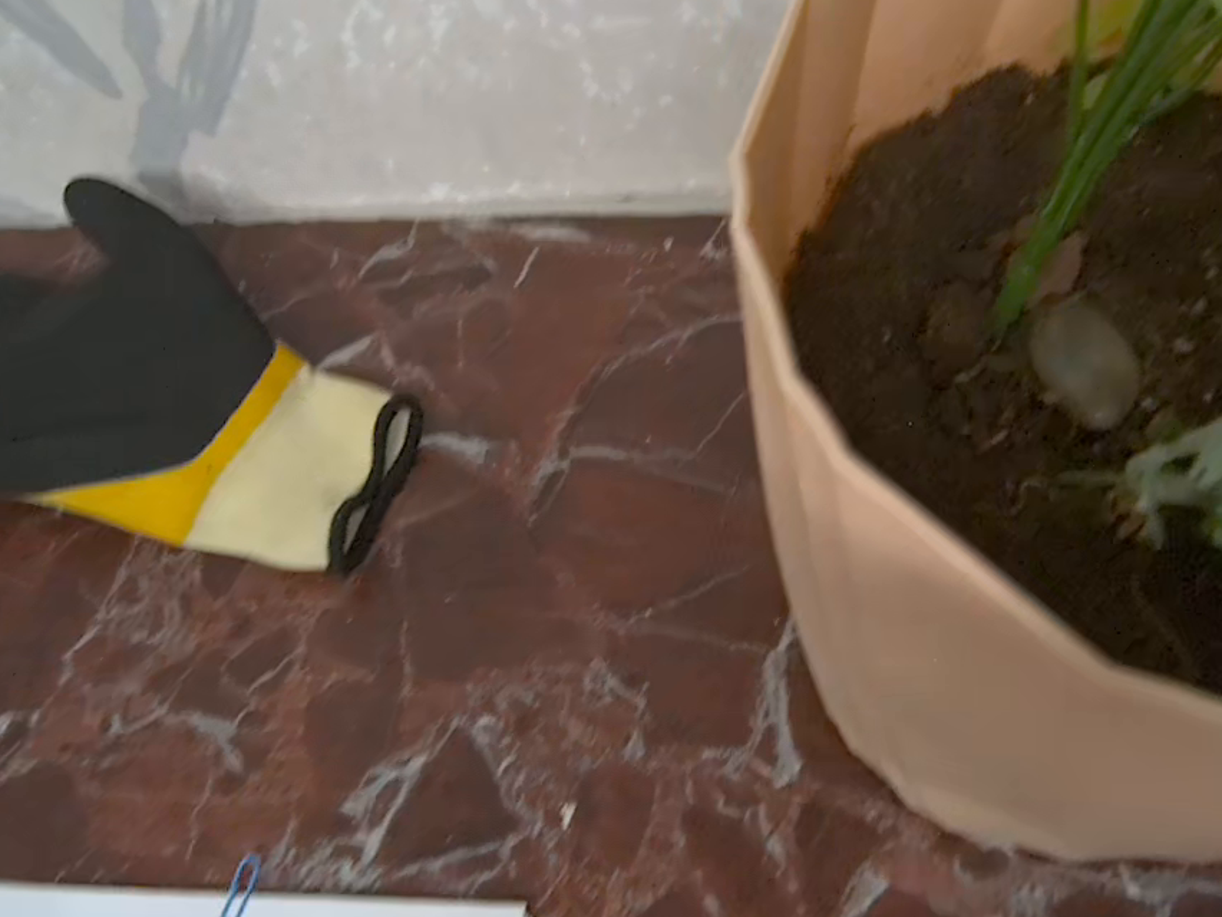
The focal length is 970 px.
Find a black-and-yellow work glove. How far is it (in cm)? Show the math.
Position in the image: (118, 398)
Endpoints: (86, 516), (155, 205)
Apparent size = √((155 − 86)² + (516 − 205)²) = 319 px
True size ≈ 12.4 cm
Distance from the camera = focal length × true size / apparent size = 970 × 12.4 / 319 = 37.7 cm
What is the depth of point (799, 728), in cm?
31.7
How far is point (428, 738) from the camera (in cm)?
32.3
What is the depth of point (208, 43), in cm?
39.4
